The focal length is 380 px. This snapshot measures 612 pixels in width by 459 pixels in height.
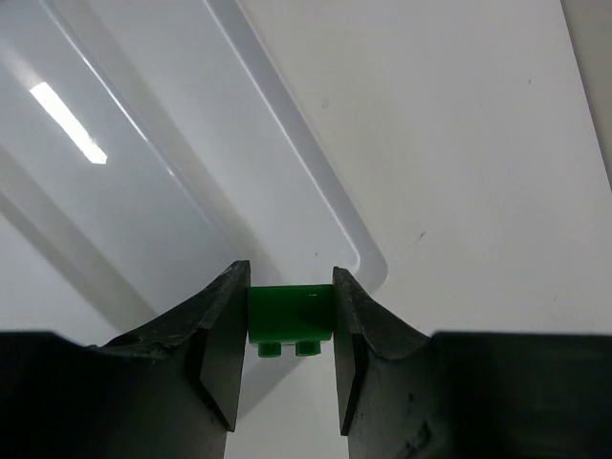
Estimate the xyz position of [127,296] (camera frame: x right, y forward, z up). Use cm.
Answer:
(-11.1, 23.2, -4.0)

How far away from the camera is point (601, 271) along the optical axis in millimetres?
468

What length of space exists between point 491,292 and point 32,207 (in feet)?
1.280

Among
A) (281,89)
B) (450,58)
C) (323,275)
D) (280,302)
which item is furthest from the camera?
(450,58)

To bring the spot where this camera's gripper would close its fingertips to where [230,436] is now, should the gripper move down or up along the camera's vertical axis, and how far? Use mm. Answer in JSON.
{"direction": "down", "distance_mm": 135}

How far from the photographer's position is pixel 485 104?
0.343 m

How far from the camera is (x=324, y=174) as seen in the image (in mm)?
268

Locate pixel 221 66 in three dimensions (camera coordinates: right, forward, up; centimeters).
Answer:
(-5.4, 23.7, 10.6)

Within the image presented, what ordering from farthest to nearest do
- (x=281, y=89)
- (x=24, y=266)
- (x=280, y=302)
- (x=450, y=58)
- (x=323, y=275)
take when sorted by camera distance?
(x=450, y=58)
(x=323, y=275)
(x=281, y=89)
(x=24, y=266)
(x=280, y=302)

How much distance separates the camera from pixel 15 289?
206mm

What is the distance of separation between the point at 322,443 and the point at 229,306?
0.263m

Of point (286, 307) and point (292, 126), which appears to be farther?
point (292, 126)

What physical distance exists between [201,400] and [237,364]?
3.9 cm

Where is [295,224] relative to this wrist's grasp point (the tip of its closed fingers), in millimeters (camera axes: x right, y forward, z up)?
(-2, 125, 23)

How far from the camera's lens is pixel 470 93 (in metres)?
0.334

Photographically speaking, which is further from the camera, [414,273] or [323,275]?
[414,273]

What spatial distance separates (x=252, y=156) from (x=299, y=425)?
21.6cm

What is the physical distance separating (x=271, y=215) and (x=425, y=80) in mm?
174

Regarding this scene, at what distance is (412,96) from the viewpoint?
30.7 centimetres

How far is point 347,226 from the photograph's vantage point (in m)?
0.287

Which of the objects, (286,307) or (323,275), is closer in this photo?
(286,307)

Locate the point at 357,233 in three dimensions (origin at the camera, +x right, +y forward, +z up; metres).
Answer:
(0.040, 0.293, -0.001)

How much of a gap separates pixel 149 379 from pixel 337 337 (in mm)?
71

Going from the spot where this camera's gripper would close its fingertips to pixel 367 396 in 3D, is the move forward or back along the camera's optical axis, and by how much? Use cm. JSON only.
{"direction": "back", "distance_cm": 8.8}

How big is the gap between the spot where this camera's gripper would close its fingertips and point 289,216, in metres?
0.125

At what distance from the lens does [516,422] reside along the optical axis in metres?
0.029

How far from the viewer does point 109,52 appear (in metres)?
0.209
